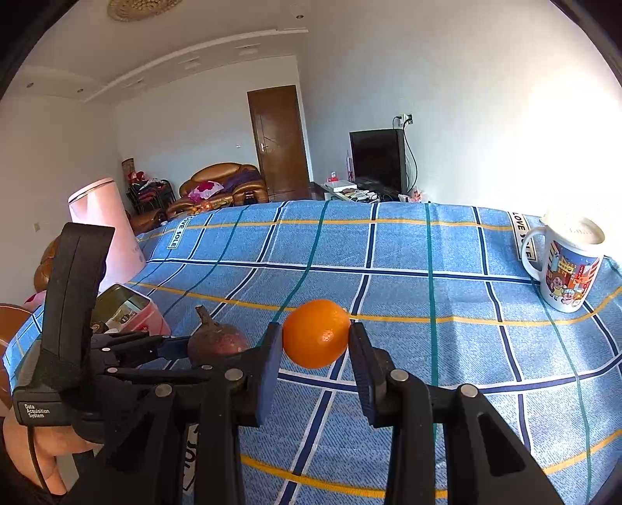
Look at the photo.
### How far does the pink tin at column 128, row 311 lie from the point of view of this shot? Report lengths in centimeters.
~27.3 cm

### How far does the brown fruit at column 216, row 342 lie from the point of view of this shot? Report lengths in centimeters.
~15.9 cm

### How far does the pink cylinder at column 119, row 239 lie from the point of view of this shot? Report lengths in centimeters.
~35.4 cm

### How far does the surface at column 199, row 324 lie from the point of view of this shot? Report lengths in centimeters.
~24.3 cm

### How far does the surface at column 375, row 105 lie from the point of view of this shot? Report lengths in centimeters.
~160.2 cm

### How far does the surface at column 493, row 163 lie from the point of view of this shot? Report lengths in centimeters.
~80.8 cm

